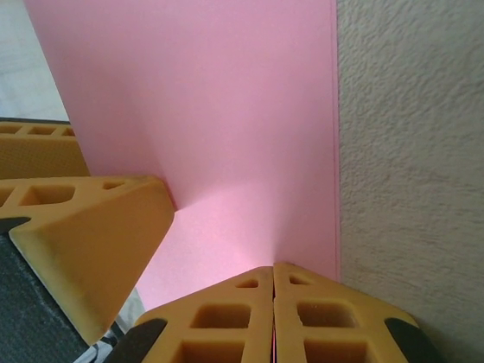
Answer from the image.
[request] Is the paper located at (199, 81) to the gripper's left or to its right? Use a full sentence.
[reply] The lateral correction needed for the paper located at (199, 81) is to the left.
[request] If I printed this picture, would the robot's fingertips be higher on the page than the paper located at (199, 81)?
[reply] No.
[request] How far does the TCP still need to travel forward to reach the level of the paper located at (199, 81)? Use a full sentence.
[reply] Ignoring sideways offset, the paper located at (199, 81) is ahead of the fingertips along the tool axis by 0.007 metres.
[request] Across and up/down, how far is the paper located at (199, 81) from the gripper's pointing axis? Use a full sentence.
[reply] Aligning the claw with the paper located at (199, 81) in the gripper frame takes 0.018 metres left and 0.053 metres up.
